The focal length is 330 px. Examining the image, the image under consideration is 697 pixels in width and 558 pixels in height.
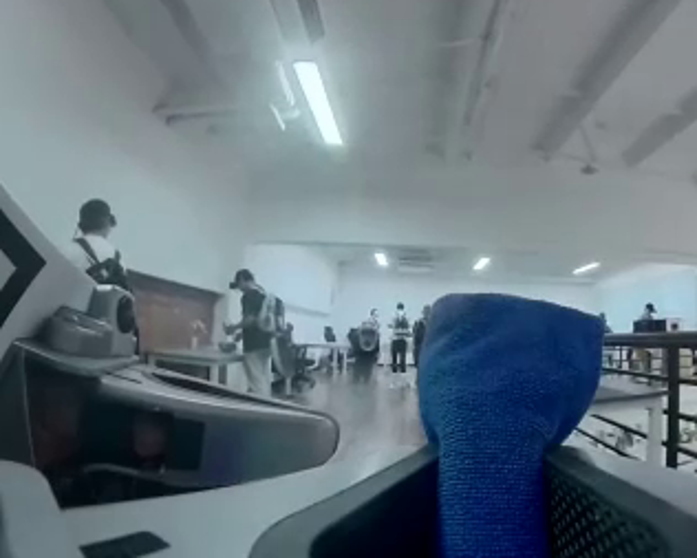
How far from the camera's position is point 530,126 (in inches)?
130.83

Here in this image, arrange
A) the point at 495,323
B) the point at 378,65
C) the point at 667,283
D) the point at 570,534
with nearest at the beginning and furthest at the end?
the point at 570,534 → the point at 495,323 → the point at 378,65 → the point at 667,283

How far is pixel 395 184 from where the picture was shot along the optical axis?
4.148m

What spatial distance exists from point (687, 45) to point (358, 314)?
5.246 meters

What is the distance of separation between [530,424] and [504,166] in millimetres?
4439

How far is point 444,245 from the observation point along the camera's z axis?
4.006 meters

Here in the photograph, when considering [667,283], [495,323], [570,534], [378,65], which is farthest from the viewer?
[667,283]

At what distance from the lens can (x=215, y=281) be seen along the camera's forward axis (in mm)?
4183

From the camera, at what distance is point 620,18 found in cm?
168.8

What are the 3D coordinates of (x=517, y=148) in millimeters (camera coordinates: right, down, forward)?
(2050, -1737, 3764)

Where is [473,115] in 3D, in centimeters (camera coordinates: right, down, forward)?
(115.0, -169.1, 305.2)

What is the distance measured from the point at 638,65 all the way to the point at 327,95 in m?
2.877

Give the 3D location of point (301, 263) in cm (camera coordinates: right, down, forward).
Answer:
(-74.3, -23.9, 554.1)

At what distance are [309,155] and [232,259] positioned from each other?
5.263 ft

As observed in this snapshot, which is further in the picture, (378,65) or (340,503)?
(378,65)

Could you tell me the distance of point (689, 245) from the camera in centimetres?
300.1

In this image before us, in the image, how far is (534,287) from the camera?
167.40 inches

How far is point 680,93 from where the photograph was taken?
80.18 inches

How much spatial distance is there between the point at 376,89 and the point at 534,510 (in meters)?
3.669

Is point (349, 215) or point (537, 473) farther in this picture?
point (349, 215)

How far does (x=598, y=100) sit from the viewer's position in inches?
100.17

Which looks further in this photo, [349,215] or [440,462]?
[349,215]

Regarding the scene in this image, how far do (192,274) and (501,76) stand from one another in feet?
12.321
